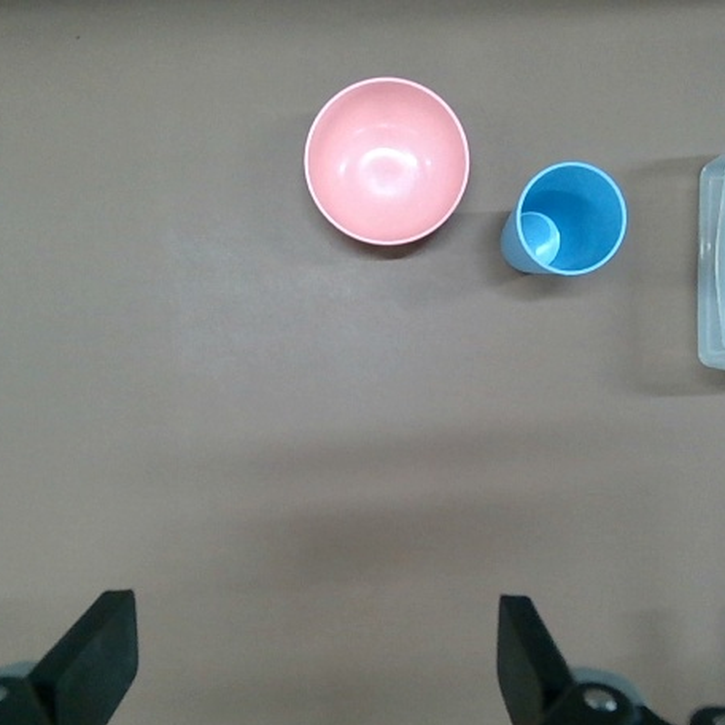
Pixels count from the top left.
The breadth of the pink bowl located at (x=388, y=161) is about 13.7 cm.
